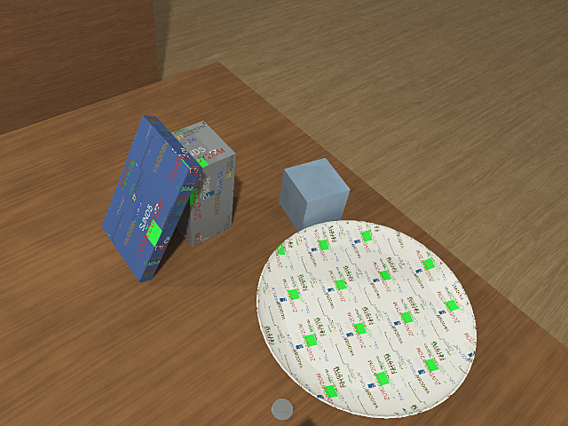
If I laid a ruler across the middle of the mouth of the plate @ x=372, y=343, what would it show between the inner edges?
around 23.5 centimetres

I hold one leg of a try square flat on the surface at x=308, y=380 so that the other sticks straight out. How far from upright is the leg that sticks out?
around 20 degrees

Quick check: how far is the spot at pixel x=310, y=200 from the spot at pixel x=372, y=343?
around 17.1 centimetres

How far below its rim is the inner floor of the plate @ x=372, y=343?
around 1.3 centimetres

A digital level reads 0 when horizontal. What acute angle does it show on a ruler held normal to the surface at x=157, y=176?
around 26 degrees

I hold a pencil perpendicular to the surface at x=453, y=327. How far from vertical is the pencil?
around 15 degrees

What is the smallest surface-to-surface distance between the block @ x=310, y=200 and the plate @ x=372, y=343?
around 0.4 centimetres

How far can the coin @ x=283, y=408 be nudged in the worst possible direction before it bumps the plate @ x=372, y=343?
around 1.8 centimetres

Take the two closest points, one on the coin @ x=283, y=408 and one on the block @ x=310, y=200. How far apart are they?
around 20.3 centimetres

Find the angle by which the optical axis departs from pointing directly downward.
around 42 degrees

